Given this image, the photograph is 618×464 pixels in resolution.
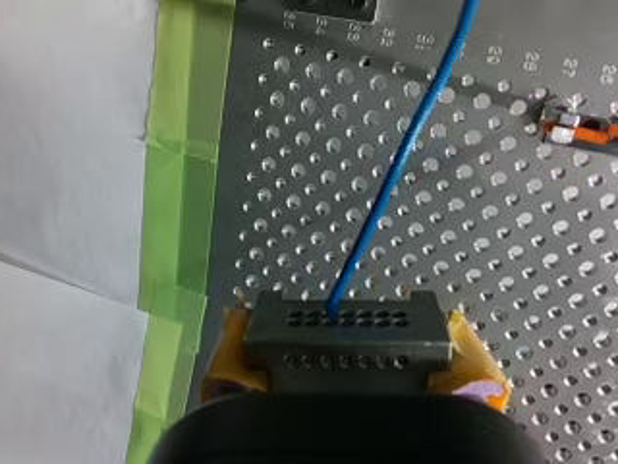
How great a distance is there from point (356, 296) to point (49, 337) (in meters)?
0.250

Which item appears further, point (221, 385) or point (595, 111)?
point (595, 111)

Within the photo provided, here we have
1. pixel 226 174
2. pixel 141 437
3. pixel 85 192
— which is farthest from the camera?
pixel 141 437

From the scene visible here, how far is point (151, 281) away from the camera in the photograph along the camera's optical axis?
416mm

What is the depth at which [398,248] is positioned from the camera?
35.8 centimetres

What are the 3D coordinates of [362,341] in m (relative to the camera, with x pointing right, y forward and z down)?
(0.011, 0.115, 0.022)

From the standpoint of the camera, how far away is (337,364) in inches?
4.61

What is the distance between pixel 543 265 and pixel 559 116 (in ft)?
0.281

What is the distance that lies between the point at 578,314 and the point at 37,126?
375 millimetres

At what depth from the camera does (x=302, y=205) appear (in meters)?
0.370

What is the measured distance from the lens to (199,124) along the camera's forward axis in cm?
37.8

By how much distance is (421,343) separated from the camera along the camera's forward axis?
11.4 cm

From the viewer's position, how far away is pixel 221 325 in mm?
408

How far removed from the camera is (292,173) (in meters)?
0.367

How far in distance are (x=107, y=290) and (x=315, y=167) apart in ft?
0.606

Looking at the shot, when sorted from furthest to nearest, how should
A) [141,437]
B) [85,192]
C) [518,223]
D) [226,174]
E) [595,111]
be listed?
[141,437], [85,192], [226,174], [518,223], [595,111]

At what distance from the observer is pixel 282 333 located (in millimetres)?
119

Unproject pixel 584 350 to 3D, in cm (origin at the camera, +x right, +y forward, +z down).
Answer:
(16.7, 34.4, 7.2)

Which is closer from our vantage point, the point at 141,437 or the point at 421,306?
the point at 421,306

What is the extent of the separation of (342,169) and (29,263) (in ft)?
0.834

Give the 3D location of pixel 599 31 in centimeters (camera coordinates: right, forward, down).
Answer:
(15.2, 30.1, -10.4)

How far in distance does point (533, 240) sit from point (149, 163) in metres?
0.250

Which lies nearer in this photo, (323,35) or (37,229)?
(323,35)
